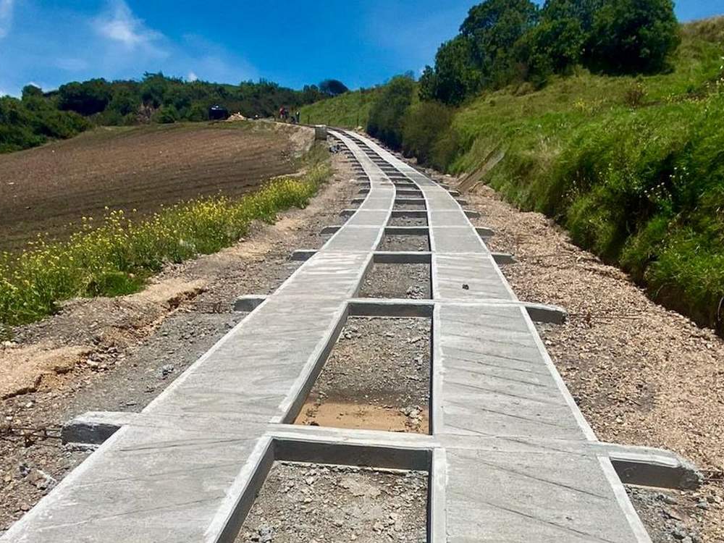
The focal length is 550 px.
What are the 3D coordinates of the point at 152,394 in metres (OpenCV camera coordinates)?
(-1.69, 0.99, 4.48)

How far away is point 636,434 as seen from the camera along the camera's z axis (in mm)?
3798

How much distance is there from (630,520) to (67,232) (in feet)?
48.5

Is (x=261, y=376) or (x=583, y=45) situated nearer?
(x=261, y=376)

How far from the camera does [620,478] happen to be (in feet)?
10.5

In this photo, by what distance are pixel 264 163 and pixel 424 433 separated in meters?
29.0

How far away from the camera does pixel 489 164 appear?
19.3 meters

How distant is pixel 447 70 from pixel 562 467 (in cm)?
4250

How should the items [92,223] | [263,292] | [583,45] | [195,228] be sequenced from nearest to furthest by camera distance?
[263,292]
[195,228]
[92,223]
[583,45]

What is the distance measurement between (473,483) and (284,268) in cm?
583

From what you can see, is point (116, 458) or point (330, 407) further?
point (330, 407)

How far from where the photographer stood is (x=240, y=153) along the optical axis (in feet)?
119

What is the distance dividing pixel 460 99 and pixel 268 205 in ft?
101

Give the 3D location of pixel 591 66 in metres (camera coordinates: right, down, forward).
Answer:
(14.48, -12.92, 34.59)

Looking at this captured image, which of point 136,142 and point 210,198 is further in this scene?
point 136,142

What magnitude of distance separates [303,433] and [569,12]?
59499mm

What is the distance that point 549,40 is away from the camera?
37395 mm

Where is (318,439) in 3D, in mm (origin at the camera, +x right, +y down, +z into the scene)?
(-269, 1051, 3471)

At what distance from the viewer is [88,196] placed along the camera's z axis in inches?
825

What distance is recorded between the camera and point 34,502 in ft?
10.3

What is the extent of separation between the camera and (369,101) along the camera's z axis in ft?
238

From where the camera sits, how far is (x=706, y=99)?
33.2ft

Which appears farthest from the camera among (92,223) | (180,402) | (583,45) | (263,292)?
(583,45)
